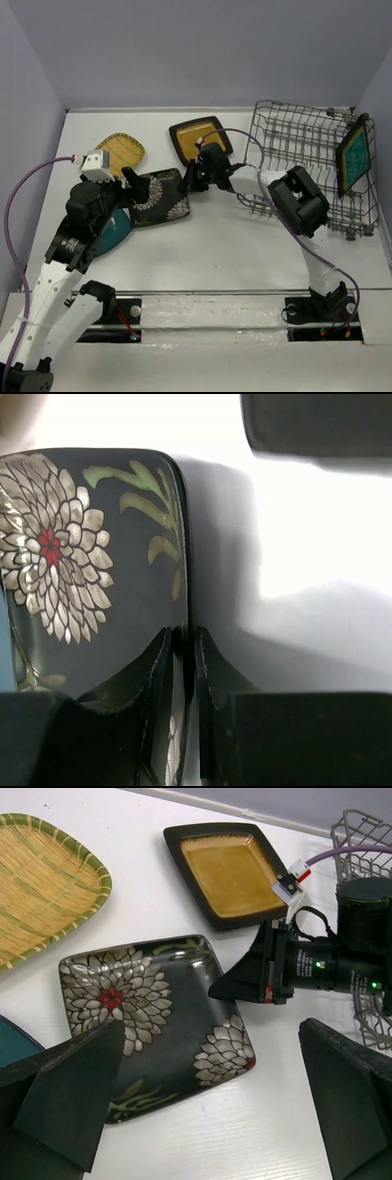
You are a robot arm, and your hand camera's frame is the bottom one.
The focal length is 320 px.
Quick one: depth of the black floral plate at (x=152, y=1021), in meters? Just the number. 0.39
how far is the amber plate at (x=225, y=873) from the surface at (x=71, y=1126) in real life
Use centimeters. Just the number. 48
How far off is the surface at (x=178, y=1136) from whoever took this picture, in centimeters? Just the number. 35
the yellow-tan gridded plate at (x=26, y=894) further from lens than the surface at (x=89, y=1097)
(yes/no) yes
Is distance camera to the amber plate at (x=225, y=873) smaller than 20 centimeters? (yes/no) no
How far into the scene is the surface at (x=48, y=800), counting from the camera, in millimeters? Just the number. 477
